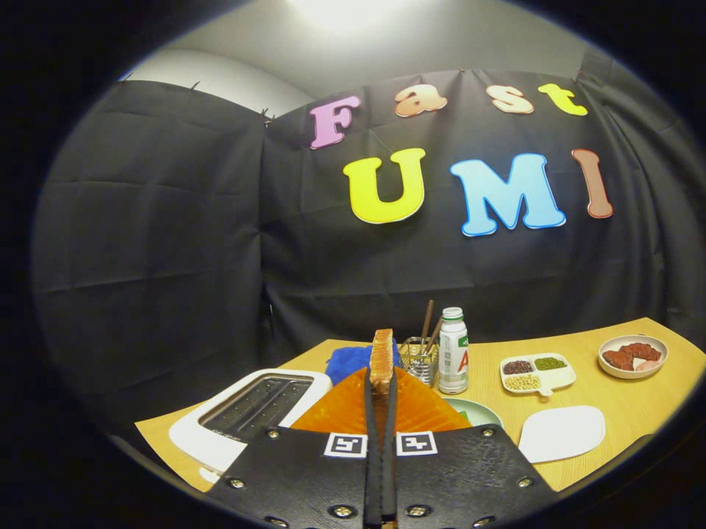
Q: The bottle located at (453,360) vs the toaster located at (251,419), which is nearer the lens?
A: The toaster
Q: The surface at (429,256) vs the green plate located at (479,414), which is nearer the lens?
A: The green plate located at (479,414)
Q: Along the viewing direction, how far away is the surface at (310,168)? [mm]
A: Approx. 983 millimeters
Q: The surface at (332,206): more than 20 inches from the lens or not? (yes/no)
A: Yes
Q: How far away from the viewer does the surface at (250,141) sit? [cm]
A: Approx. 101.2 centimeters
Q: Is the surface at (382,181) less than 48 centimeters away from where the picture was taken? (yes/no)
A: No
